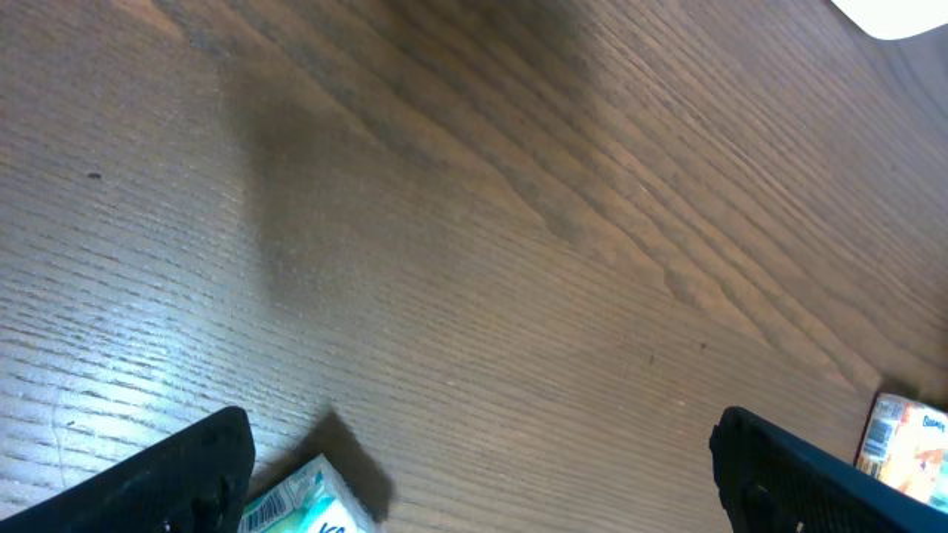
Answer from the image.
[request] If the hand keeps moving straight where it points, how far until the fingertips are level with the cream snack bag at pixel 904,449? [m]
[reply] It's 0.176 meters.
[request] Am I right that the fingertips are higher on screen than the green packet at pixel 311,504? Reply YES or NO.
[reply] YES.
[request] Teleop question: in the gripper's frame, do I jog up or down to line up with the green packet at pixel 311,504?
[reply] Move down.
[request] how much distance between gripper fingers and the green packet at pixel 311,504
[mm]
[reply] Looks like 113 millimeters.
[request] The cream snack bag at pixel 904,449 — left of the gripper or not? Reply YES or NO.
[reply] NO
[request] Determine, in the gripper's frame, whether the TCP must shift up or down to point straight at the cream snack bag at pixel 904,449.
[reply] Move down.
